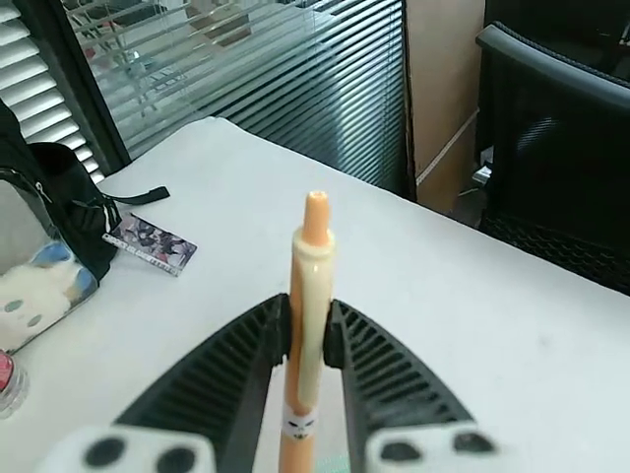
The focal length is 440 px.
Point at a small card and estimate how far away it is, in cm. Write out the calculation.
Location: (151, 241)
Endpoints: (118, 226), (187, 262)
Span in pixels = sqrt((187 - 118)**2 + (262 - 226)**2) = 78 px
Real span ~ 9.1 cm
Depth = focal length * real span / span in pixels = 440 * 9.1 / 78 = 51.3 cm
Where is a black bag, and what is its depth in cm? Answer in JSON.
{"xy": [49, 197], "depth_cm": 44.8}
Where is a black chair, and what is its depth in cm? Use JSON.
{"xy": [561, 159], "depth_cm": 56.1}
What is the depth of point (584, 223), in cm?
61.3
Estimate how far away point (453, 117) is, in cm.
145.2
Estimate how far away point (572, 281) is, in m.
0.487
